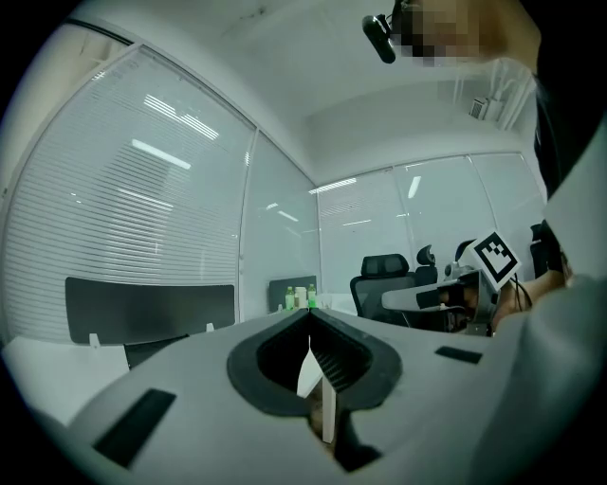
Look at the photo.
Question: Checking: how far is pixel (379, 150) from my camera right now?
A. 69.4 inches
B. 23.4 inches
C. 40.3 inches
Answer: A

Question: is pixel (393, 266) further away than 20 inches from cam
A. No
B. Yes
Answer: B

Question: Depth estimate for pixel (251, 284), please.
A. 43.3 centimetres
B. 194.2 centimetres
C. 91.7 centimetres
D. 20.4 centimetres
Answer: C

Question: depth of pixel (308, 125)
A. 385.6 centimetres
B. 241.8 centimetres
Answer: B

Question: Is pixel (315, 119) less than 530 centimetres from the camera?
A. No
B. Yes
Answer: B

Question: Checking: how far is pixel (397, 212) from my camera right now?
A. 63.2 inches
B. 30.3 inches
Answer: A

